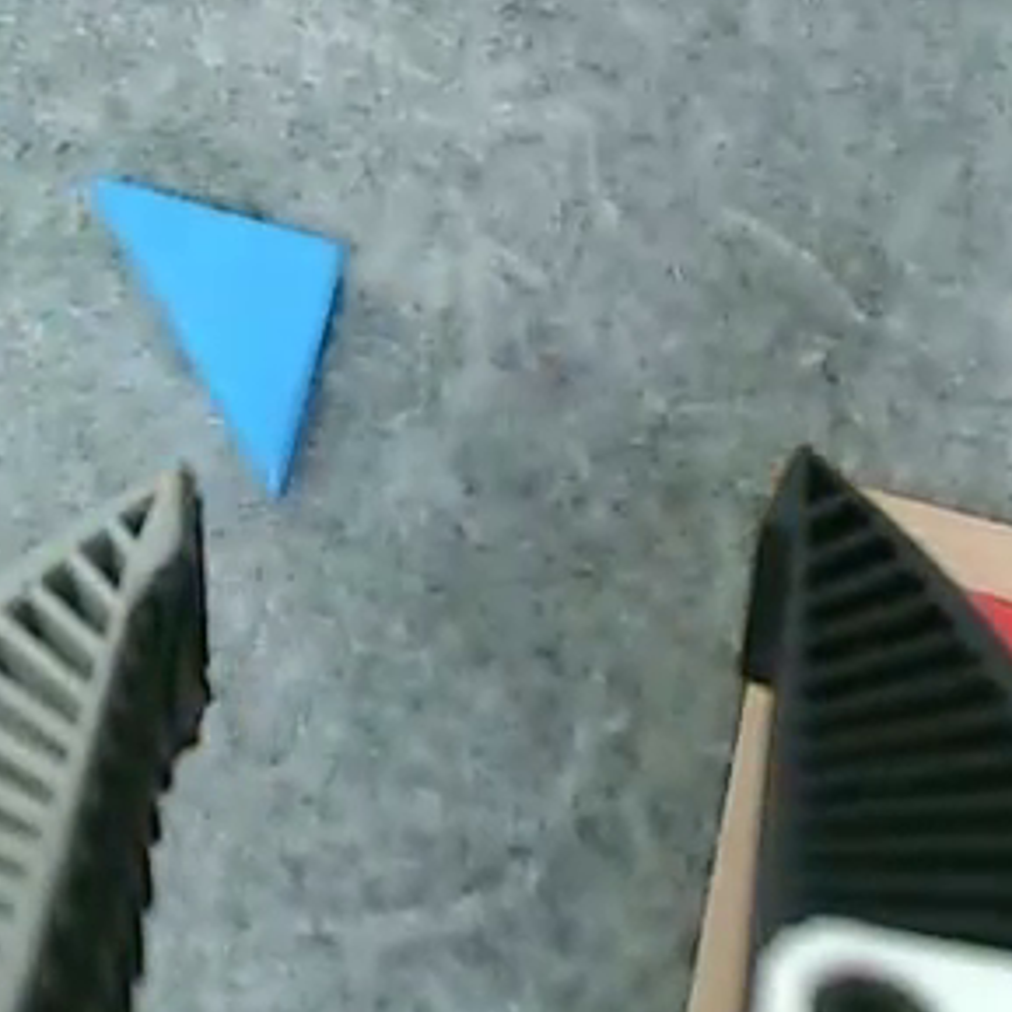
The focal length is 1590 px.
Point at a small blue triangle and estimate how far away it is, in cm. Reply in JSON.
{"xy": [232, 320], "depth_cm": 19.7}
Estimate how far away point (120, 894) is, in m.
0.101
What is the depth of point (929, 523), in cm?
20.0
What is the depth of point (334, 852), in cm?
18.6
